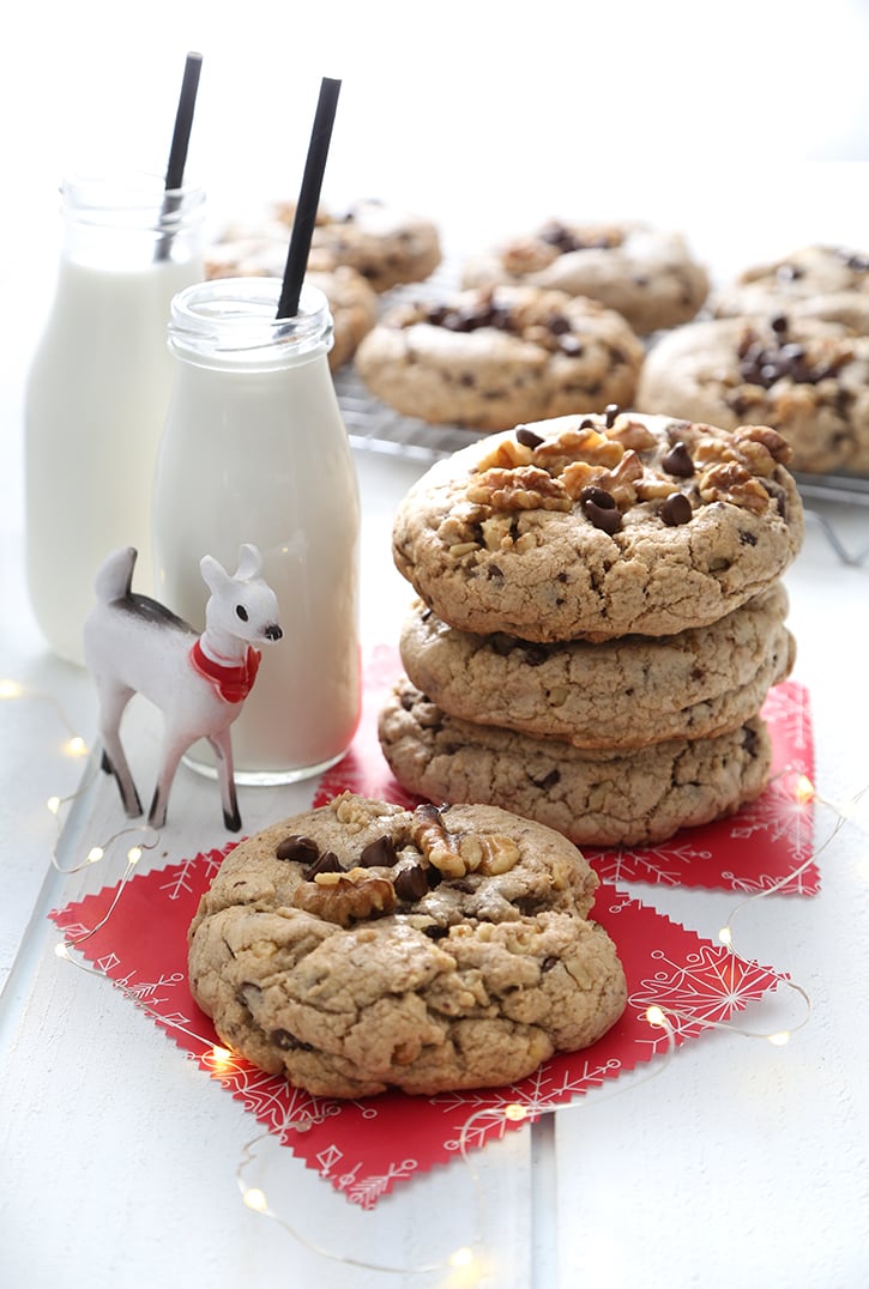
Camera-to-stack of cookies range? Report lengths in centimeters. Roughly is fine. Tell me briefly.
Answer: The camera depth at the stack of cookies is 59cm.
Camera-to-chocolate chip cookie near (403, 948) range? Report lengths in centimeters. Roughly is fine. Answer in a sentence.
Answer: The camera depth at the chocolate chip cookie near (403, 948) is 54cm.
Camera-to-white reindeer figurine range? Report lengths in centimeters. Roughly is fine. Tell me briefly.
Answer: The camera depth at the white reindeer figurine is 60cm.
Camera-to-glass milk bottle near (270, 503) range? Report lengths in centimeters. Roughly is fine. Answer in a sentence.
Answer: The camera depth at the glass milk bottle near (270, 503) is 61cm.
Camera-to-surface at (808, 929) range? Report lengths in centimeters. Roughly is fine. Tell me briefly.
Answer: The camera depth at the surface at (808, 929) is 59cm.
